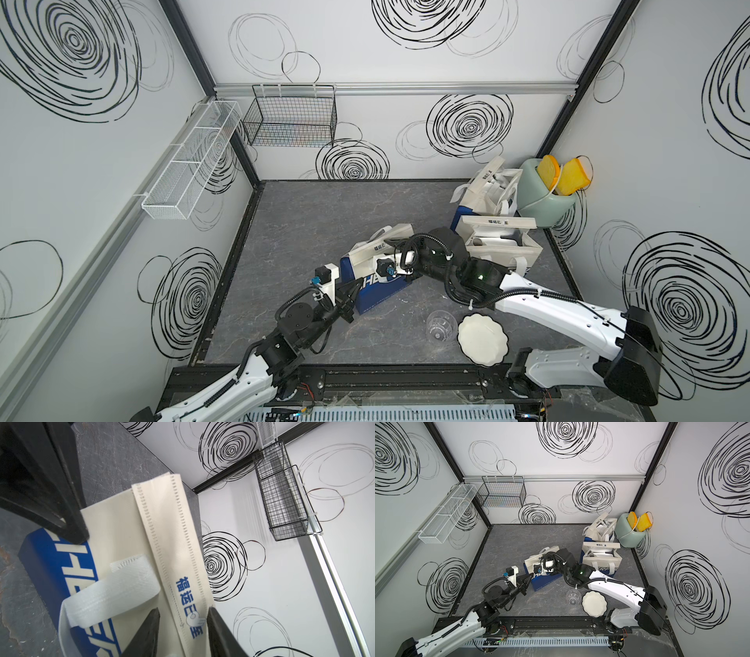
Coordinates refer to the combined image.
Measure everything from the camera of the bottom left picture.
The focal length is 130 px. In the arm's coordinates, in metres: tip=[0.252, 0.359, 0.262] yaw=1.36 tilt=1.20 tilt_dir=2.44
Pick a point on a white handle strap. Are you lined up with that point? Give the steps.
White handle strap: at (113, 590)
Where the gripper would land, going straight down: (180, 613)
Error right in the picture ≈ -0.041 m
Error up in the picture ≈ 0.013 m
Picture right, in the arm's axes = (cos(yaw), sin(yaw)) = (cos(1.36), sin(1.36)) = (0.209, 0.978)
Picture up, in the arm's axes = (-sin(yaw), cos(yaw)) = (-0.978, 0.209)
Move = error right × picture right + error up × picture up = -0.041 × (0.209, 0.978) + 0.013 × (-0.978, 0.209) = (-0.021, -0.037) m
New position = tip + move = (0.252, 0.359) + (-0.021, -0.037) = (0.231, 0.322) m
Distance to move = √((-0.021)² + (-0.037)²) = 0.043 m
Lined up (within 0.02 m)? 0.043 ≥ 0.02, so no
